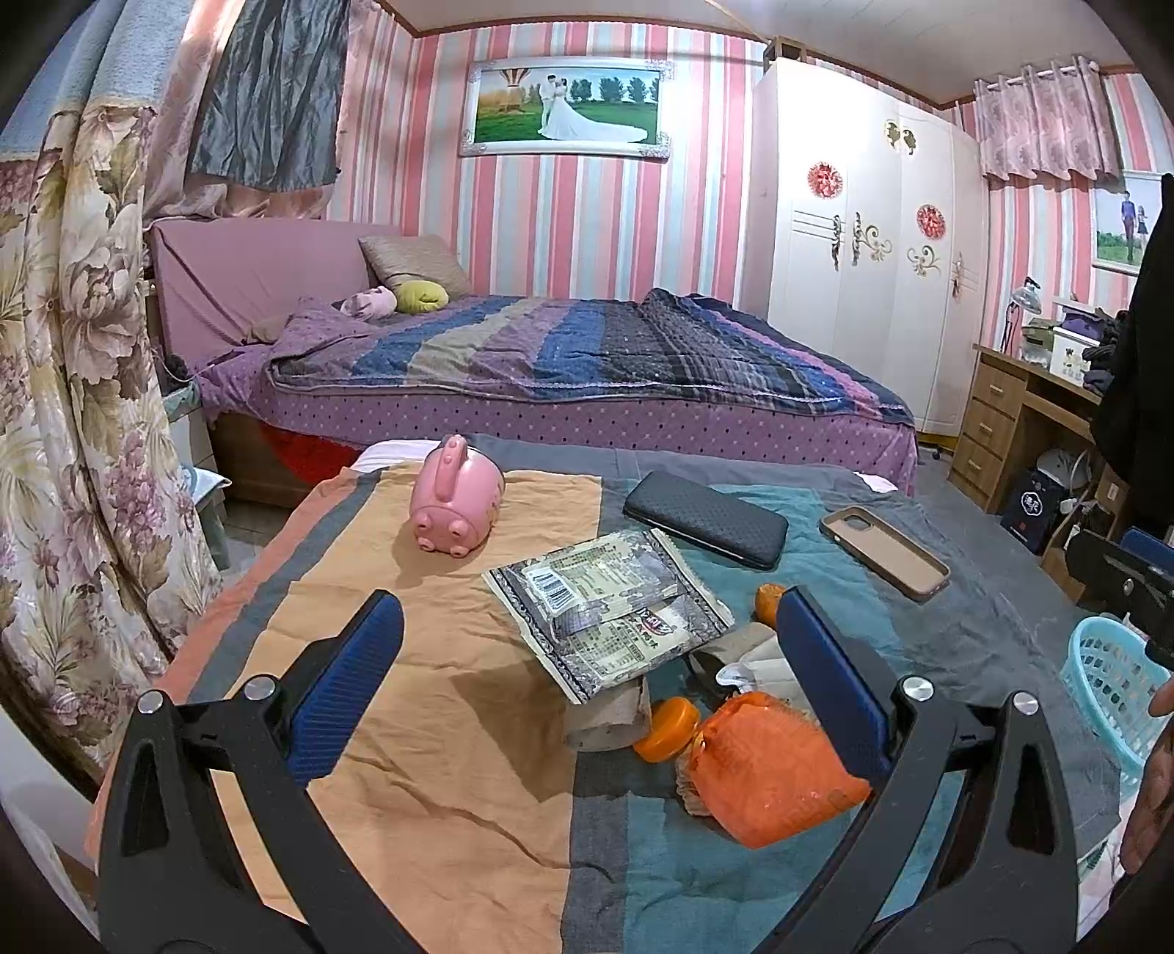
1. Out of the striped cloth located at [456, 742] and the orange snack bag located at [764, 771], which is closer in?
orange snack bag
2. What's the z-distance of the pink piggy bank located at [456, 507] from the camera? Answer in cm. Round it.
34
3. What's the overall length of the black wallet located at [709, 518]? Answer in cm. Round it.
15
